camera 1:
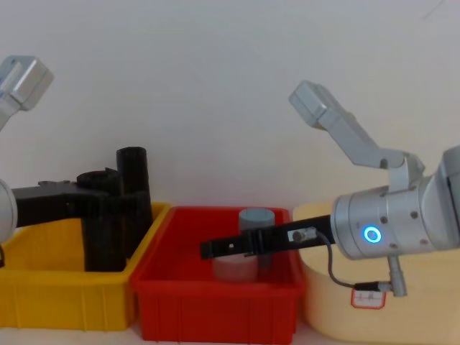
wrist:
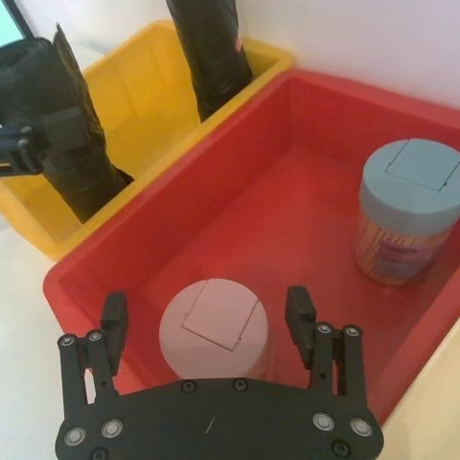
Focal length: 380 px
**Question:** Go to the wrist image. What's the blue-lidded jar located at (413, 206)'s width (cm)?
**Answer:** 4.9 cm

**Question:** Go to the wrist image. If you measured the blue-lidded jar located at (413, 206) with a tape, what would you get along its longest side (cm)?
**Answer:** 8.7 cm

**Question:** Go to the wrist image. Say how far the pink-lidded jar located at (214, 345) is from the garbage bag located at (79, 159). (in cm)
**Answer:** 14.0 cm

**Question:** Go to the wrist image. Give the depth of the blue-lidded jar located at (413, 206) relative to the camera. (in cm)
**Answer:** 17.5 cm

